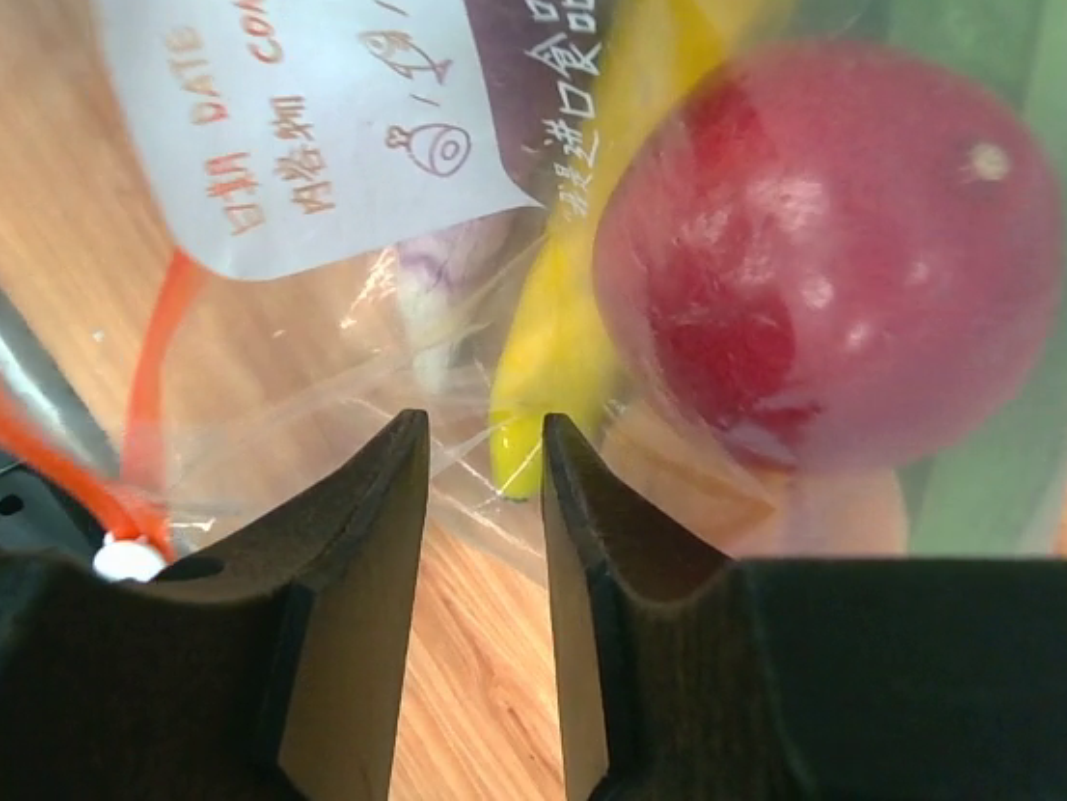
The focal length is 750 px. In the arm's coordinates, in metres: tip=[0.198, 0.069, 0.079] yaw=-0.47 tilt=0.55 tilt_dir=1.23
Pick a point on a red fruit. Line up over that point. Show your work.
Red fruit: at (826, 251)
Where the gripper would land: (502, 358)
Offset right in the picture ≈ 0.052 m
Offset up in the picture ≈ 0.044 m
Picture right, in the arm's axes = (cos(yaw), sin(yaw)) = (cos(-0.47), sin(-0.47)) = (0.892, -0.453)
Picture up, in the arm's axes = (-sin(yaw), cos(yaw)) = (0.453, 0.892)
Move = offset right · picture right + offset up · picture up = 0.052 · (0.892, -0.453) + 0.044 · (0.453, 0.892) = (0.066, 0.016) m
Goal = tip + move = (0.198, 0.069) + (0.066, 0.016) = (0.264, 0.085) m
Distance to move = √(0.066² + 0.016²) = 0.068 m
Lined up already (within 0.02 m)? 0.068 ≥ 0.02, so no
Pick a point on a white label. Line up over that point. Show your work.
White label: at (286, 37)
Where the gripper would land: (502, 358)
Offset right in the picture ≈ -0.022 m
Offset up in the picture ≈ 0.072 m
Picture right, in the arm's axes = (cos(yaw), sin(yaw)) = (cos(-0.47), sin(-0.47)) = (0.892, -0.453)
Picture up, in the arm's axes = (-sin(yaw), cos(yaw)) = (0.453, 0.892)
Move = offset right · picture right + offset up · picture up = -0.022 · (0.892, -0.453) + 0.072 · (0.453, 0.892) = (0.013, 0.074) m
Goal = tip + move = (0.198, 0.069) + (0.013, 0.074) = (0.211, 0.143) m
Distance to move = √(0.013² + 0.074²) = 0.075 m
Lined up already (within 0.02 m)? 0.075 ≥ 0.02, so no
